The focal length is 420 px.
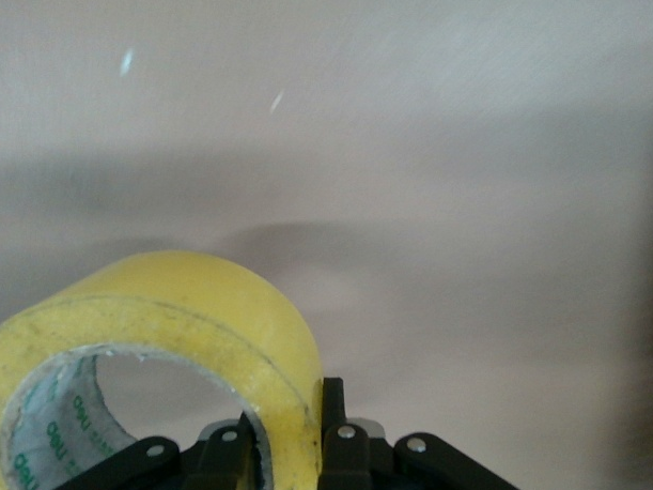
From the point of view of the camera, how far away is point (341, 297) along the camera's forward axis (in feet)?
0.734

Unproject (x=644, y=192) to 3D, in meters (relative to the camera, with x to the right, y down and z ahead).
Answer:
(0.169, -0.028, 0.219)

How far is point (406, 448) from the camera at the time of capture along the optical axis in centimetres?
10.7

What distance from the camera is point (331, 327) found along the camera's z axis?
8.98 inches

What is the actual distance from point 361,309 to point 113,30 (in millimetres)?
178

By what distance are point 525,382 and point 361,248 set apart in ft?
0.435

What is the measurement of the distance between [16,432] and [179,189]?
11.9 centimetres

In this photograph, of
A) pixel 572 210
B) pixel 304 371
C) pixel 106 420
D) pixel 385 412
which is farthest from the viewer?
pixel 385 412

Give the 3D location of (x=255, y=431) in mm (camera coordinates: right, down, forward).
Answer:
(-21, 55, 121)

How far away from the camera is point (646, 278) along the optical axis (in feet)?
0.763

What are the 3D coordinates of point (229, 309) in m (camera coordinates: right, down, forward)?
(-0.028, 0.019, 0.118)

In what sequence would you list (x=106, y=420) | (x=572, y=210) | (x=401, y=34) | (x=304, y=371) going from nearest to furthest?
(x=304, y=371)
(x=106, y=420)
(x=401, y=34)
(x=572, y=210)

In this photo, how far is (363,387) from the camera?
0.788ft

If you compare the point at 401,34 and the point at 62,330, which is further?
the point at 401,34

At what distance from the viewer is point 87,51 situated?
183mm

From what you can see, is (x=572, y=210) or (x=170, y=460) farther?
(x=572, y=210)

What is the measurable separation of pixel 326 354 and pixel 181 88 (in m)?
0.155

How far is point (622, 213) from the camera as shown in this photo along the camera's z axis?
221mm

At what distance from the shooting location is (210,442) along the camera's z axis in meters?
0.114

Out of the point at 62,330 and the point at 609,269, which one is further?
the point at 609,269

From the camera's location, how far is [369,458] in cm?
10.6

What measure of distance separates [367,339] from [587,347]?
13.2cm

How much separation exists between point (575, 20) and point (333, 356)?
0.206 meters
